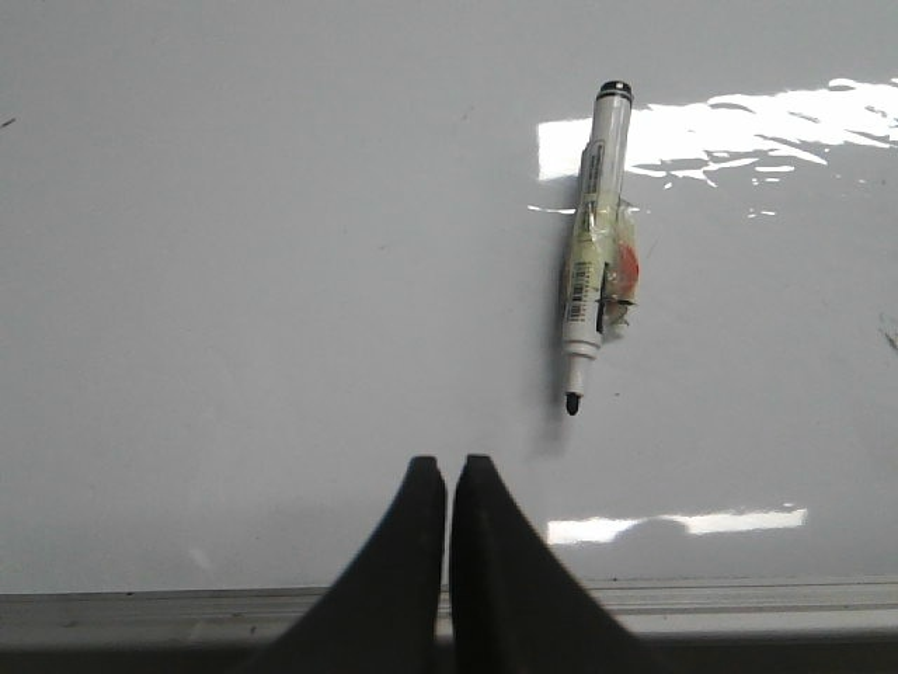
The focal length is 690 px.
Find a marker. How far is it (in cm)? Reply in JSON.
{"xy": [591, 256], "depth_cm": 26.0}
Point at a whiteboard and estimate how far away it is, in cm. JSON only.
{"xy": [285, 223], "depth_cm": 29.8}
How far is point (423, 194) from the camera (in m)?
0.299
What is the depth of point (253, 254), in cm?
29.3
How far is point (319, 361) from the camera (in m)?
0.278
